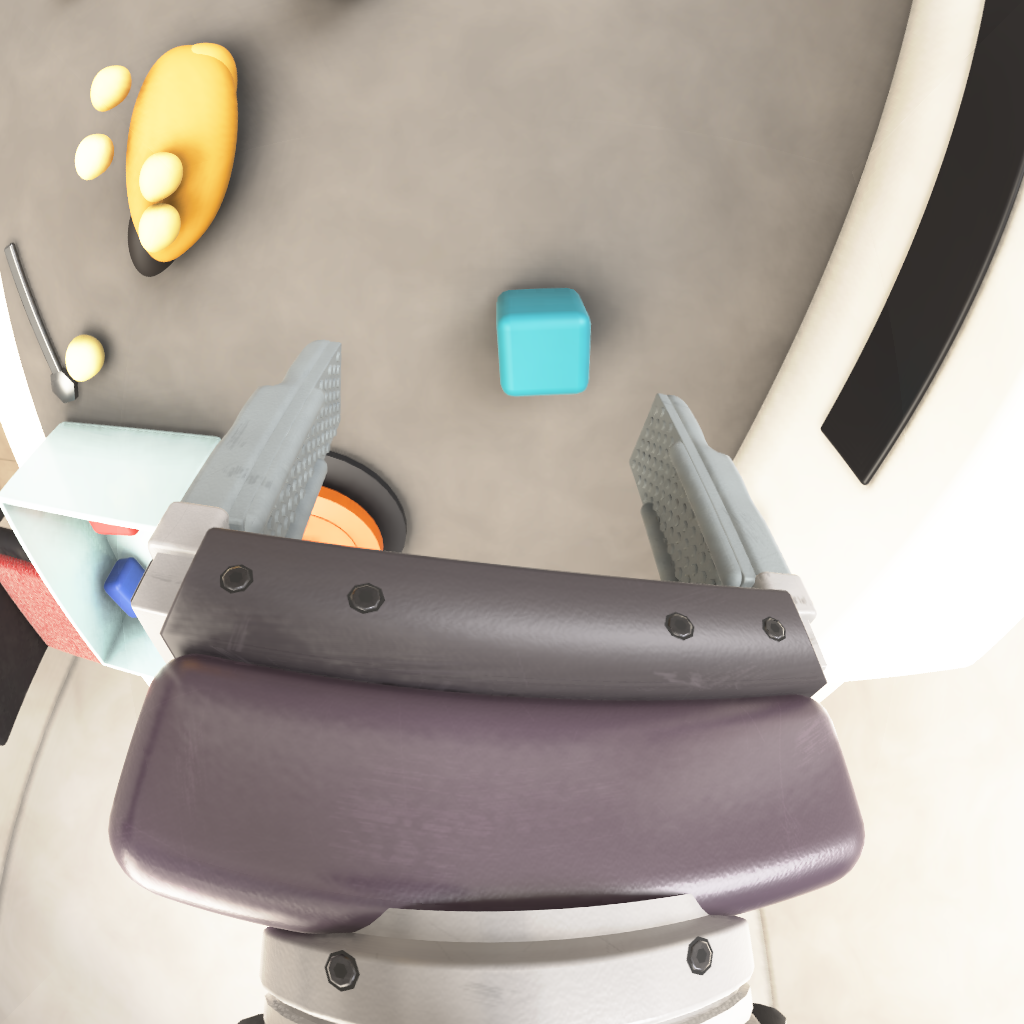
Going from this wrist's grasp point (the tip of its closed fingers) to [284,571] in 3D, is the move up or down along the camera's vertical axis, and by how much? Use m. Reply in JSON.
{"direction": "down", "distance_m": 0.041}

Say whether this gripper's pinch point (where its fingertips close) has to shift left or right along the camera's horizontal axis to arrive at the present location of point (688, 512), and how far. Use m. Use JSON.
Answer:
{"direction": "right", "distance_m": 0.048}

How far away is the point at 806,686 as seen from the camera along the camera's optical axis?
0.063 metres

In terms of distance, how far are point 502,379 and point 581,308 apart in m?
0.052

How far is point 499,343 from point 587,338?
0.137ft

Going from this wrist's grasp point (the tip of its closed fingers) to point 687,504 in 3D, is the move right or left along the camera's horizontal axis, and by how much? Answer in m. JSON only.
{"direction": "right", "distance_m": 0.049}

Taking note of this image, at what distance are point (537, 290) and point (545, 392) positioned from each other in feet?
0.186

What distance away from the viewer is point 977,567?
0.175 meters

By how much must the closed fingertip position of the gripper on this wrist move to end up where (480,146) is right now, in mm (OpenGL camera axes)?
(-11, 146, -51)

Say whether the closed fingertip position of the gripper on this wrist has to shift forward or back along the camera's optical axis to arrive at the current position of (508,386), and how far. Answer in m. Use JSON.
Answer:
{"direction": "forward", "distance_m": 0.093}

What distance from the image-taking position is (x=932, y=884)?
884mm

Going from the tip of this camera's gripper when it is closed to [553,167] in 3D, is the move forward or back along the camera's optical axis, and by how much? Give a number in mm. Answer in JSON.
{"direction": "forward", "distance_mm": 59}

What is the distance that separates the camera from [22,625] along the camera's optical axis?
3.027 ft

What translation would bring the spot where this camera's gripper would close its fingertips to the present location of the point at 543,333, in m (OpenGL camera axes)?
(0.019, 0.050, -0.073)

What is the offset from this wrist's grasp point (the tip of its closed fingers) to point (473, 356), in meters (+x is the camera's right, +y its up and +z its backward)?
(-0.018, 0.057, -0.133)

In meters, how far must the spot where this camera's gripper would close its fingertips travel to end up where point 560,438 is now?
0.178

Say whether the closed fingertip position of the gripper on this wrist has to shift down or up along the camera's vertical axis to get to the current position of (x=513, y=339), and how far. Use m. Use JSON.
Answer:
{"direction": "up", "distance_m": 0.047}

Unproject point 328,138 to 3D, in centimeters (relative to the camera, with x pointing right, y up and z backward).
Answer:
(-9.2, 18.7, -19.1)

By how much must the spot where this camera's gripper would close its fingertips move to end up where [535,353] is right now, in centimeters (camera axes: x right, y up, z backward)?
(1.6, 4.2, -8.0)

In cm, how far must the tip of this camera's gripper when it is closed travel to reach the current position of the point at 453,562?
9.1
